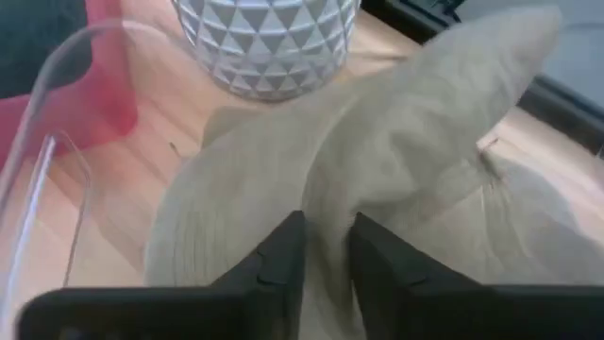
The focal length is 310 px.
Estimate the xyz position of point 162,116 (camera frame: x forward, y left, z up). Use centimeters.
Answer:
(23.1, 10.4, 4.2)

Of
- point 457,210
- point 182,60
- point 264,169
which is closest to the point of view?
point 264,169

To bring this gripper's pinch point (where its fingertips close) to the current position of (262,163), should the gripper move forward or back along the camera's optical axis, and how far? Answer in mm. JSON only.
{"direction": "forward", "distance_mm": 34}

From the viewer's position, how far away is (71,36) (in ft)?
0.644

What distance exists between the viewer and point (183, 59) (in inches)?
9.84

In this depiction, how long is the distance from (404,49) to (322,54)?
98 millimetres

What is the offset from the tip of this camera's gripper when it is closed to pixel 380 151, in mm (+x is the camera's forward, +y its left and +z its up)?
(19, -23, 27)

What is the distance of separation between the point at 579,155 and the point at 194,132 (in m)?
0.296

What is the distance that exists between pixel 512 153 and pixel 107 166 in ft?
0.986

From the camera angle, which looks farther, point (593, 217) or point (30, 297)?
point (593, 217)

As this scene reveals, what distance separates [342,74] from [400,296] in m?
0.213

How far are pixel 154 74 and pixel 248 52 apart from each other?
0.099 metres

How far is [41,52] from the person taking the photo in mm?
191

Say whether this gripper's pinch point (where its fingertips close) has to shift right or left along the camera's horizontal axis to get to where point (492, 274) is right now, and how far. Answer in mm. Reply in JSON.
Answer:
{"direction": "right", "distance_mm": 101}

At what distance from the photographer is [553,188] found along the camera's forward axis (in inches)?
8.57

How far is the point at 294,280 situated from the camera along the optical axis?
2.88 inches

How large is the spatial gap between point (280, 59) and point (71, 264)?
186 millimetres

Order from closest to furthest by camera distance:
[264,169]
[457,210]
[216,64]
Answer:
1. [264,169]
2. [457,210]
3. [216,64]

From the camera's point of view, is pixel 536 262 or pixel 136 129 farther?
pixel 136 129

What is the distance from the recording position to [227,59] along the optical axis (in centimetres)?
20.4

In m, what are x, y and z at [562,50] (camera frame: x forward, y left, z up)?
(0.264, -0.228, 0.105)

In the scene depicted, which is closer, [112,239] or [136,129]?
[112,239]

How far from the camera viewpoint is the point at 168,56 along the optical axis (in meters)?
0.251

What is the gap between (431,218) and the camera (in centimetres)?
17.2

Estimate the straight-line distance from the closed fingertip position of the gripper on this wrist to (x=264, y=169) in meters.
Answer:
0.047

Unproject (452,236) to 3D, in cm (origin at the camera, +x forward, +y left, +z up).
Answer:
(17.4, -8.7, -3.7)

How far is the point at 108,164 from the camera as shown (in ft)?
0.710
